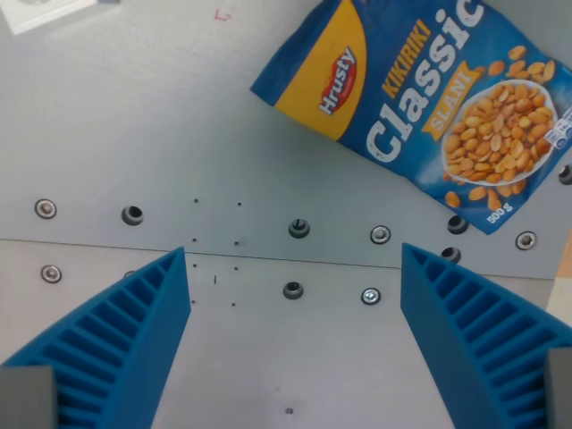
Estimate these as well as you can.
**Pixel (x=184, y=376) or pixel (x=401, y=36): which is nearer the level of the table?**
pixel (x=184, y=376)

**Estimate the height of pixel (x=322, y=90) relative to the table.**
about 3.2 cm

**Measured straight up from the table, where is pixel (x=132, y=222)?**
about 0.0 cm

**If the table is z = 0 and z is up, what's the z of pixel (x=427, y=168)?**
about 2.6 cm

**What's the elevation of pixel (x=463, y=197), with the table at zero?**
about 1.8 cm

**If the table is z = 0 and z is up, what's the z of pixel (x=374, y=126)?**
about 3.2 cm

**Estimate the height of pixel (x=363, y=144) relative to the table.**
about 3.1 cm

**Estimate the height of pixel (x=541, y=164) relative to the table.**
about 2.4 cm

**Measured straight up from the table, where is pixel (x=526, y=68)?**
about 3.7 cm

